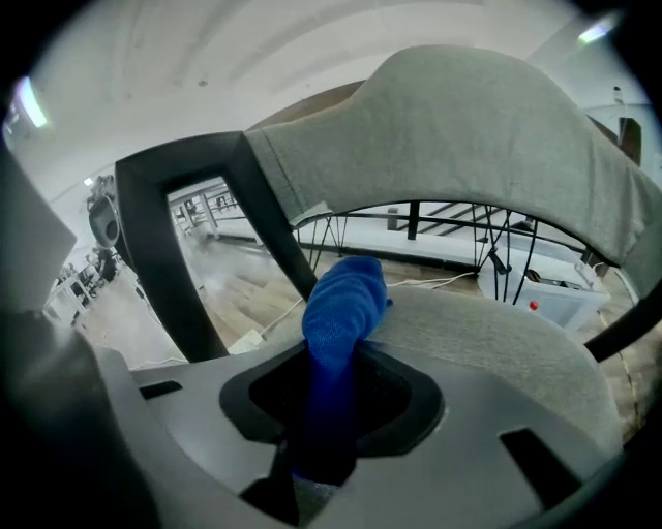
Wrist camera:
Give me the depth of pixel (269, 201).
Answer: It's 5.7 in away.
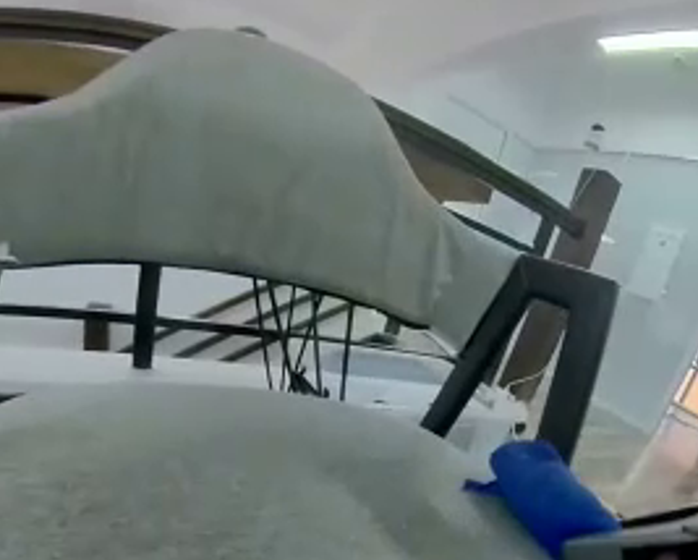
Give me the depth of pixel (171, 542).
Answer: It's 5.5 in away.
